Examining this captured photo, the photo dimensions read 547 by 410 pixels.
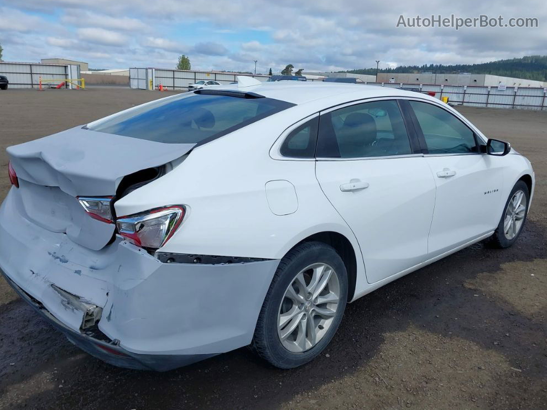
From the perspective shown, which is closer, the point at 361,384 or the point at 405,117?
the point at 361,384

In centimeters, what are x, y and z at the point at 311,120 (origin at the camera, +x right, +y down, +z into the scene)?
(23, -52, 281)

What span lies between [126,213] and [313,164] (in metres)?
1.11

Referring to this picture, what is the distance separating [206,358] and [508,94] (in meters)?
45.9

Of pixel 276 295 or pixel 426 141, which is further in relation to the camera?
pixel 426 141

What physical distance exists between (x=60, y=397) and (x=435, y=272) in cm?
326

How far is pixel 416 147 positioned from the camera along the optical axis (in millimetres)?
3441

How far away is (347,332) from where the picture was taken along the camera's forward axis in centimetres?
323

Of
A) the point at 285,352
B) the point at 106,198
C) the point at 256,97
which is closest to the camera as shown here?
the point at 106,198

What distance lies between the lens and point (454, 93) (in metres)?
45.0

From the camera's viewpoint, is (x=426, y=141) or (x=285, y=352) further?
(x=426, y=141)

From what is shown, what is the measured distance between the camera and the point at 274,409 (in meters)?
2.47

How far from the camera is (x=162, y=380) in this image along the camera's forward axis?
2669 millimetres

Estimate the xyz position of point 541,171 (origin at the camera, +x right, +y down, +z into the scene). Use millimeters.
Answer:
(5692, -722, 9715)

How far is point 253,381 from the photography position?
8.78 ft

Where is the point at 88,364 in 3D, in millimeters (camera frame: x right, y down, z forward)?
(-1120, 964, 2784)

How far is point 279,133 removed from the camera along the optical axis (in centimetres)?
262

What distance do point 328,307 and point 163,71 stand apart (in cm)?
5876

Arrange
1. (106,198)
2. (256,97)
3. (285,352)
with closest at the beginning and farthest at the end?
1. (106,198)
2. (285,352)
3. (256,97)

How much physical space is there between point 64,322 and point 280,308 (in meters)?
1.10

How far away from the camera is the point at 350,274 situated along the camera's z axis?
301cm

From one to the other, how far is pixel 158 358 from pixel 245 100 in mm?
1770

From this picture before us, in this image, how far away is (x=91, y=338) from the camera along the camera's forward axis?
2159mm
